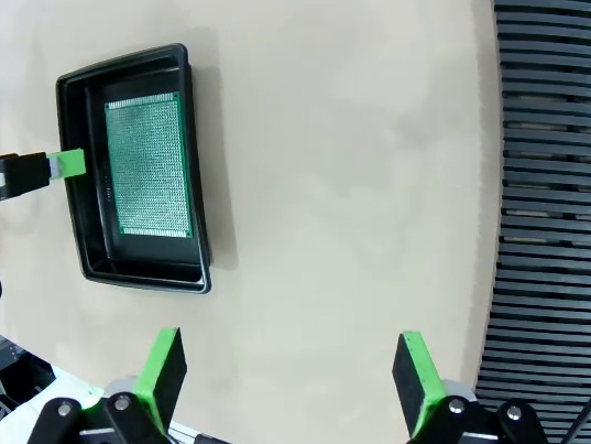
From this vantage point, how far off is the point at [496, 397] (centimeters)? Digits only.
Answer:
22.5
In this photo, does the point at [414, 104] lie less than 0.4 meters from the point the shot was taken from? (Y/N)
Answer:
Y
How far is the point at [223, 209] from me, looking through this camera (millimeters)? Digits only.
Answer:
301
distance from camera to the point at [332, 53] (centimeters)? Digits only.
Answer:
23.5
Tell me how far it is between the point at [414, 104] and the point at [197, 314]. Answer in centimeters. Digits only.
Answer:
25.5
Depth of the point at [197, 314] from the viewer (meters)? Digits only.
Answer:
0.346
